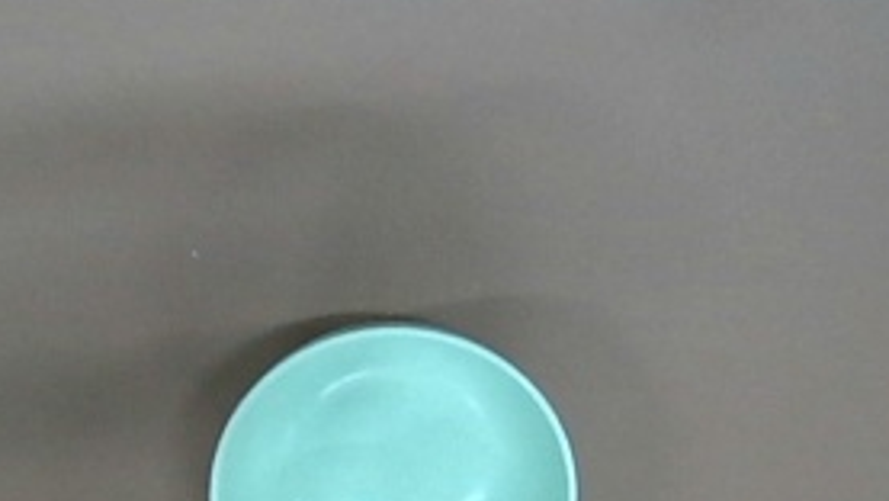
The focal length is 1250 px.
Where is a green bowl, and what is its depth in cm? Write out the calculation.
Pixel: (393, 476)
Opposite edges: (213, 494), (576, 494)
Size in the image = 576 − 213 = 363 px
Actual size ≈ 13.7 cm
Distance = focal length × actual size / size in the image = 1250 × 13.7 / 363 = 47.2 cm
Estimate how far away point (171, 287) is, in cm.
48.8
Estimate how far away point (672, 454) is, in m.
0.505
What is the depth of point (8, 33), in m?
0.462
